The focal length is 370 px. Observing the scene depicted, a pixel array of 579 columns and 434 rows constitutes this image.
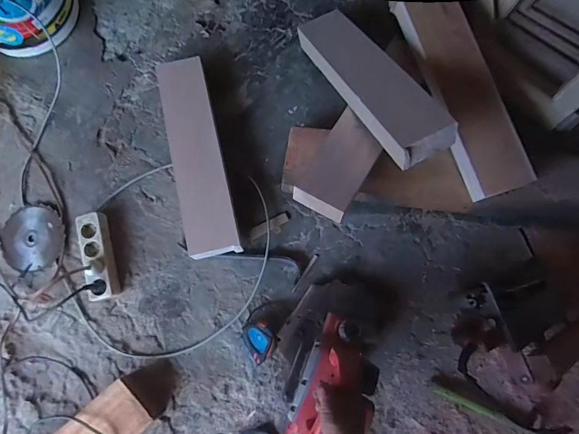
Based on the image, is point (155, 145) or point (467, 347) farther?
point (155, 145)

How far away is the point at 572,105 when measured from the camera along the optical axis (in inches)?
31.96

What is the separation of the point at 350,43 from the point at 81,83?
2.282 feet

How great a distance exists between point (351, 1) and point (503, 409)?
1.050m

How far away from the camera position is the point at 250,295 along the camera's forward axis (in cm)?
84.2

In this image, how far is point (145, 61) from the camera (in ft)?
3.212

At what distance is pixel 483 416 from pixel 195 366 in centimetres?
63.5

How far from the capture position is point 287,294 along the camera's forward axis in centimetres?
84.6

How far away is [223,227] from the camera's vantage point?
80.5 cm

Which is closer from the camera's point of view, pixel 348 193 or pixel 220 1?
pixel 348 193

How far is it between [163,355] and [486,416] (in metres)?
0.716

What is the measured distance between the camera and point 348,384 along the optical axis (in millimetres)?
585

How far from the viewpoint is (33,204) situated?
0.901 m

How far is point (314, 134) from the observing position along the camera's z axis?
0.850m

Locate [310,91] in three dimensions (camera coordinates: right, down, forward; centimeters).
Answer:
(5.4, -32.1, 94.2)

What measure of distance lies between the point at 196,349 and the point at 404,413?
476 millimetres

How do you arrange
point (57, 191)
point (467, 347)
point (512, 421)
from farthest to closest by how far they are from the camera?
point (57, 191)
point (512, 421)
point (467, 347)

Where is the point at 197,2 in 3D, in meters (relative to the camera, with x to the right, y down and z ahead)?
(-0.255, -0.589, 1.014)

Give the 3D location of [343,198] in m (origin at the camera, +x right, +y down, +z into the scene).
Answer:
(0.107, -0.036, 0.726)

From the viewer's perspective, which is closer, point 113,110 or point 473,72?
point 473,72

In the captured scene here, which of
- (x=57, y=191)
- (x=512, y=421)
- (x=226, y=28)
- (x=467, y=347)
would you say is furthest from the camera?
(x=226, y=28)

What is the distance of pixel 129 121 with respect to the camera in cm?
95.5

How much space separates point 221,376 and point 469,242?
637mm
